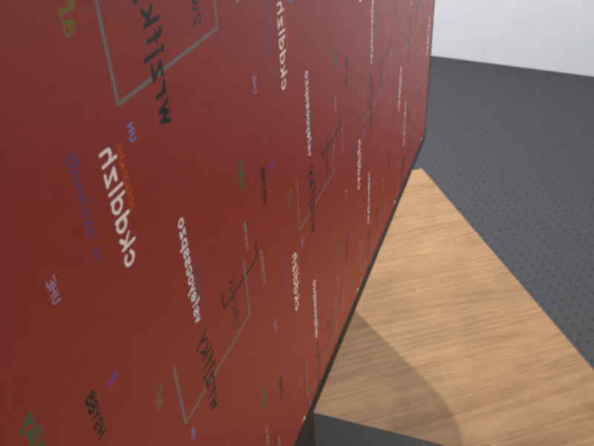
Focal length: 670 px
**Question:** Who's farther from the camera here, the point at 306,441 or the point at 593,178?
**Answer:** point at 593,178

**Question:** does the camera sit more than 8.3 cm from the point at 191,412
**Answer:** yes

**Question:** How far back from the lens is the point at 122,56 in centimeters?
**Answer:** 13.3

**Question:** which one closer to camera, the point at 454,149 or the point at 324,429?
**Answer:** point at 324,429

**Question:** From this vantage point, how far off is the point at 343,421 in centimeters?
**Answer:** 50.2

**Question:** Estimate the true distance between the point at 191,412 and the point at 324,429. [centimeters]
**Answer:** 32.4

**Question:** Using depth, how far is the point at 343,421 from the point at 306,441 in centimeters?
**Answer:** 13.4

